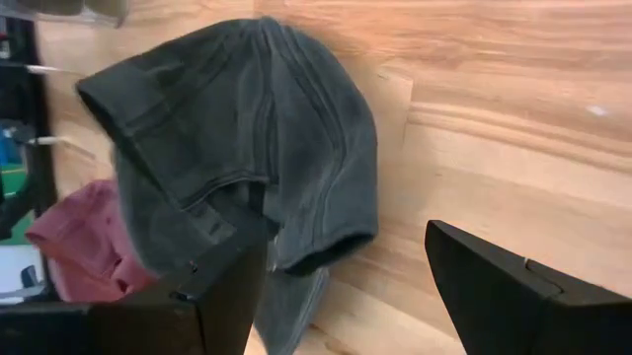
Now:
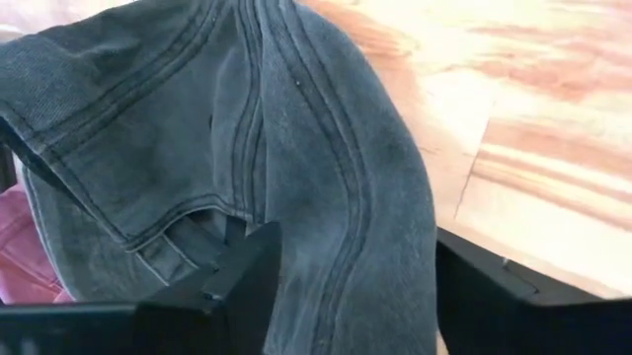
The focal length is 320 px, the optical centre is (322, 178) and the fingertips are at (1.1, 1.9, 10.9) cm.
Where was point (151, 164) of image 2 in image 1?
[195, 148]
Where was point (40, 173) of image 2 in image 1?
[126, 151]
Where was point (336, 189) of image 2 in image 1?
[322, 142]
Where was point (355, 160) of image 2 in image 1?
[335, 122]
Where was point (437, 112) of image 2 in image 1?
[382, 87]
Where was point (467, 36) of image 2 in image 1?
[394, 39]
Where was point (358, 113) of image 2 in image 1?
[335, 93]
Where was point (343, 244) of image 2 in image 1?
[329, 178]
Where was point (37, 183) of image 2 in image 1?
[120, 161]
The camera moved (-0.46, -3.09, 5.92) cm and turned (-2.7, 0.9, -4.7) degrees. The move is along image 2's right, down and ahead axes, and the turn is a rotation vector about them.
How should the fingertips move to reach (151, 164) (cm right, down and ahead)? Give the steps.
In image 1: (195, 148)
Lens distortion: small
Without the rotation = (195, 148) rotated by (2.7, -0.9, 4.7) degrees = (192, 122)
Shift in y = 122 - 164 = -42 px
Pixels from centre = 122 - 178 = -56 px
Depth = (focal length · move down - pixels from centre · move ahead) / shift = (320 · (-3.09) - (-56) · 5.92) / (-42) = (-988.8 - (-331.52)) / (-42) = -657.28 / (-42) = 15.6 cm
Right of the camera = (x - centre x) · depth / focal length = (151 - 322) · 15.6 / 320 = -8.3 cm
Down from the camera = (y - centre y) · depth / focal length = (164 - 178) · 15.6 / 320 = -0.7 cm
Offset = (right, down, depth) - fingertips = (-8.3, -0.7, 15.6) - (1.1, 1.9, 10.9) = (-9.4, -2.6, 4.7) cm
Between the fingers? no
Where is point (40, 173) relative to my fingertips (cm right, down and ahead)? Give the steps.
In image 1: (126, 151)
Lens distortion: small
Without the rotation = (126, 151) rotated by (2.7, -0.9, 4.7) degrees = (121, 119)
Shift in x = 121 - 40 = 81 px
Pixels from centre = 121 - 322 = -201 px
Depth = (focal length · move right - pixels from centre · move ahead) / shift = (320 · (-0.46) - (-201) · 5.92) / 81 = (-147.2 - (-1189.92)) / 81 = 1042.72 / 81 = 12.9 cm
Right of the camera = (x - centre x) · depth / focal length = (40 - 322) · 12.9 / 320 = -11.4 cm
Down from the camera = (y - centre y) · depth / focal length = (173 - 178) · 12.9 / 320 = -0.2 cm
Offset = (right, down, depth) - fingertips = (-11.4, -0.2, 12.9) - (1.1, 1.9, 10.9) = (-12.5, -2.1, 2.0) cm
Between the fingers? no
